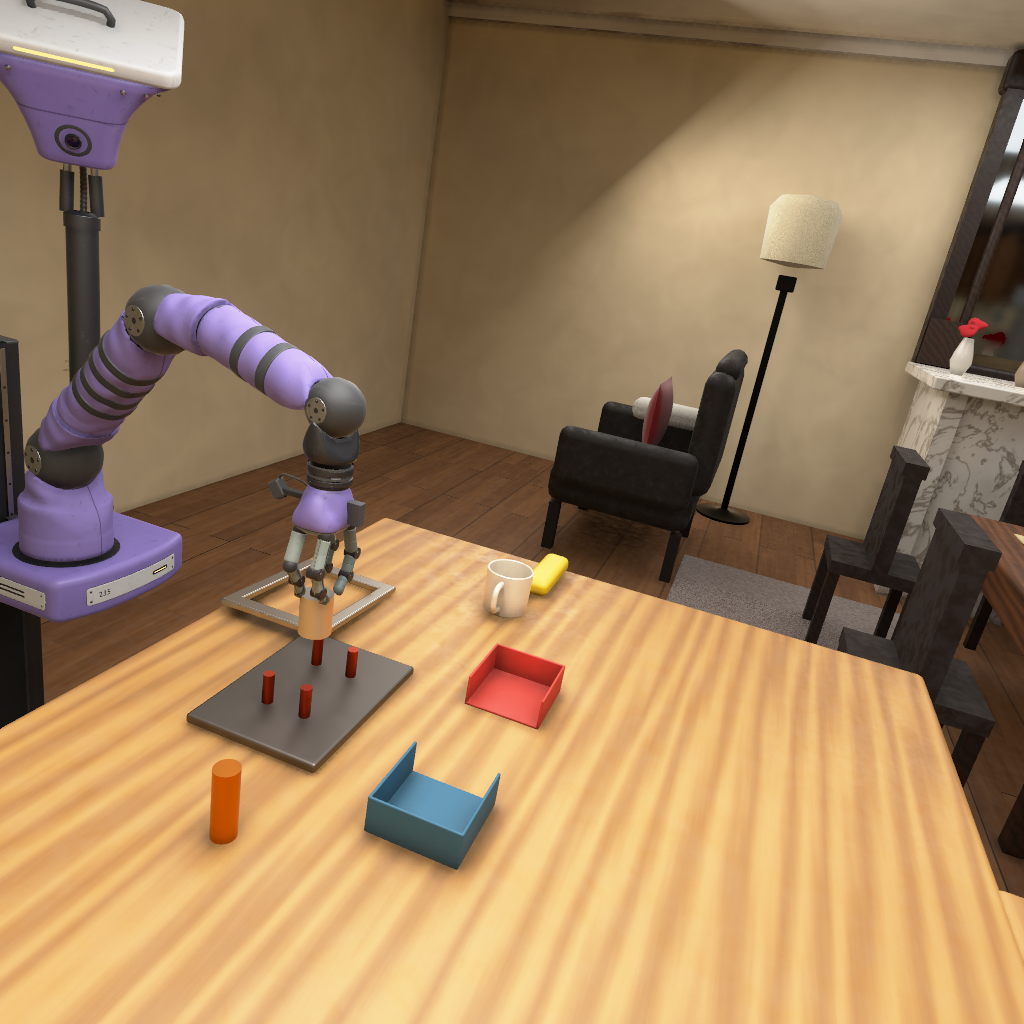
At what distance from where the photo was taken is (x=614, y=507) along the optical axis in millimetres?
4140

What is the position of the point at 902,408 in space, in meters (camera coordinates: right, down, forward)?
(2.742, -0.727, 5.267)

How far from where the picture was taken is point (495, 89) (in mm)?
5618

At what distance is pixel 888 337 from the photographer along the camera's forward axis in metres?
5.182

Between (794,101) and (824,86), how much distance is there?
7.61 inches

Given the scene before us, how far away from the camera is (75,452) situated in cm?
123.1

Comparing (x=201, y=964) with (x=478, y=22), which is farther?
(x=478, y=22)

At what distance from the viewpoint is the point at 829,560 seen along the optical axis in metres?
3.573

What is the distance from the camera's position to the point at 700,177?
5312 mm

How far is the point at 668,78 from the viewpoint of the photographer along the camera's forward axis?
5217mm

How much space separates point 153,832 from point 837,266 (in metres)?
5.484

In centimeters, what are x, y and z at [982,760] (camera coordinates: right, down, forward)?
(187.3, 98.9, 298.7)

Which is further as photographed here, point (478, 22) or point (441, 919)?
point (478, 22)

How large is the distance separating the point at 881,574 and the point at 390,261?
4.110m

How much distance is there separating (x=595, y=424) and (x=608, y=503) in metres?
2.005

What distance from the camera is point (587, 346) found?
5.890 meters

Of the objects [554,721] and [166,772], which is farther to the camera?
[554,721]

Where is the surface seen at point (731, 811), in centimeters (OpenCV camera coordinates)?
(29.6, 40.4, 101.2)

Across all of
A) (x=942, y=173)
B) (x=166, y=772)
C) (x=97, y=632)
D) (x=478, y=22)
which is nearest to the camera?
(x=166, y=772)

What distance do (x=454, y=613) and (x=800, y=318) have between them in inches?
186.73

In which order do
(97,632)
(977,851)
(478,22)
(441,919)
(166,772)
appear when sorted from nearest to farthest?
(441,919) < (166,772) < (977,851) < (97,632) < (478,22)

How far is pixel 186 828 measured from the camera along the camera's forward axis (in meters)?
0.832

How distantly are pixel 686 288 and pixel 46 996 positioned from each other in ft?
18.287
